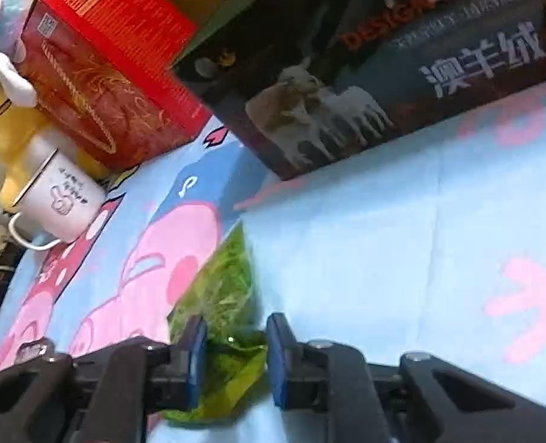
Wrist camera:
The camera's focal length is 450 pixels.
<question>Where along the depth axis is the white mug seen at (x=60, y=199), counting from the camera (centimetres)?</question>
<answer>Depth: 47.3 centimetres.</answer>
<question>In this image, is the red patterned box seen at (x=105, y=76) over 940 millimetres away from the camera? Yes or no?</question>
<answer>no</answer>
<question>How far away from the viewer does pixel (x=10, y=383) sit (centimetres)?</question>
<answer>About 7.4 centimetres.</answer>
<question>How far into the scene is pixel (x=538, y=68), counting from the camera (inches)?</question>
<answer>Roughly 6.0 inches from the viewpoint.</answer>
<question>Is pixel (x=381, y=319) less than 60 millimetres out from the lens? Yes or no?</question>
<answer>no</answer>
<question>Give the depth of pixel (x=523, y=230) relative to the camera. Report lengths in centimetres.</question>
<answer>Roughly 12.8 centimetres from the viewpoint.</answer>
